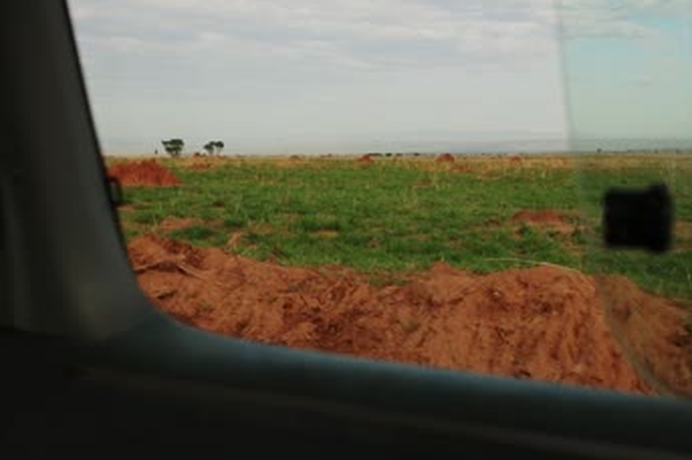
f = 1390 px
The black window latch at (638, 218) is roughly 45 mm across.
